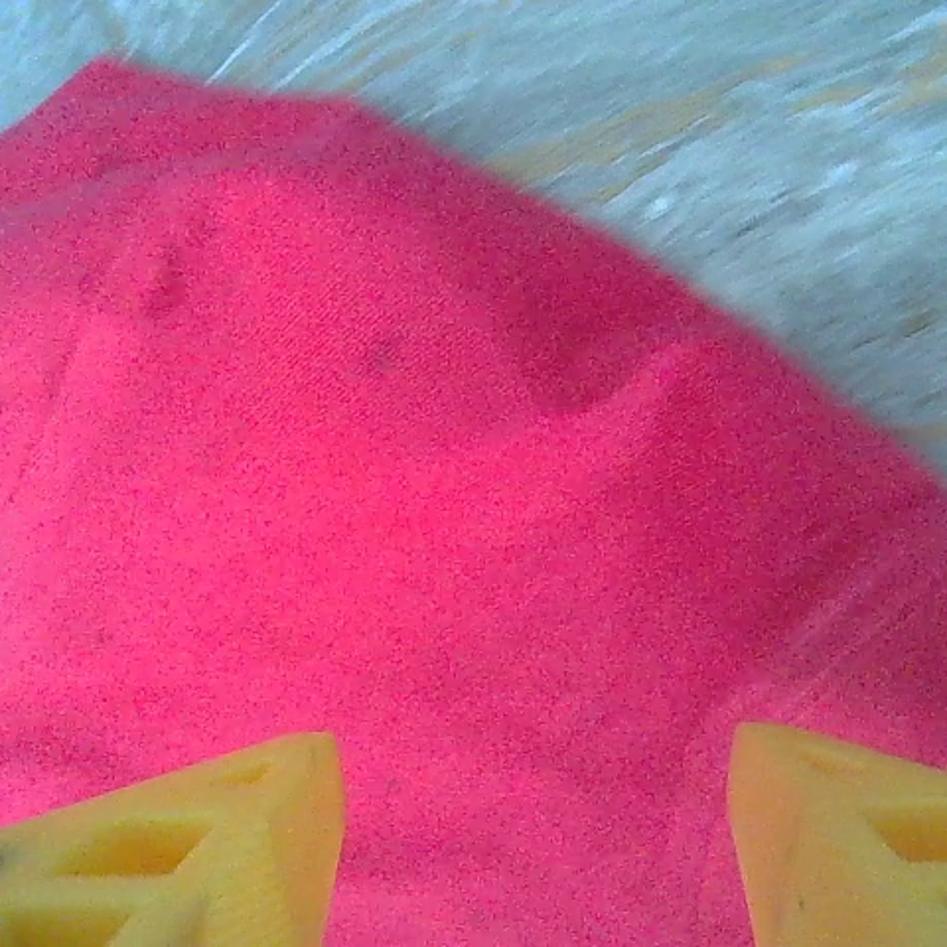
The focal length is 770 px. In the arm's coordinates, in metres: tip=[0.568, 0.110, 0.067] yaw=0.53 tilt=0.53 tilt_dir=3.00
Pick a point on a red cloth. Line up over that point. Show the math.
Red cloth: pixel (294, 429)
Where the gripper would land: (639, 649)
Offset right in the picture: about -0.068 m
Offset up in the picture: about 0.038 m
Picture right, in the arm's axes = (cos(yaw), sin(yaw)) = (cos(0.53), sin(0.53)) = (0.863, 0.506)
Picture up, in the arm's axes = (-sin(yaw), cos(yaw)) = (-0.506, 0.863)
Move = offset right * picture right + offset up * picture up = -0.068 * (0.863, 0.506) + 0.038 * (-0.506, 0.863) = (-0.078, -0.002) m
Goal = tip + move = (0.568, 0.110) + (-0.078, -0.002) = (0.490, 0.108) m
Length of the move = sqrt((-0.078)^2 + (-0.002)^2) = 0.078 m
Already lined up (within 0.02 m)? 0.078 >= 0.02, so no
